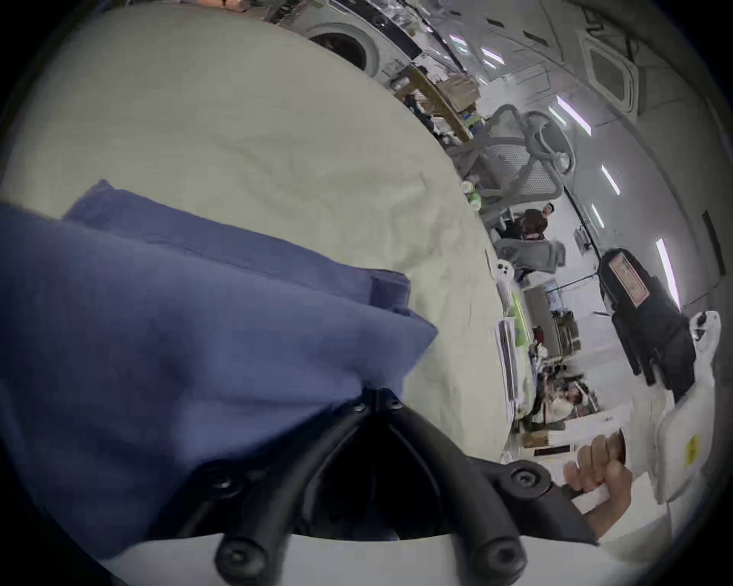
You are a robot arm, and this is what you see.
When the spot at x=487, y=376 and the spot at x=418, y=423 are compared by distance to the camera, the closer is the spot at x=418, y=423.
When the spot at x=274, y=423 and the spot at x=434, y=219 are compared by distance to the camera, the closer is the spot at x=274, y=423.
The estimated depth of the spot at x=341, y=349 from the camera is 9.8 centimeters.
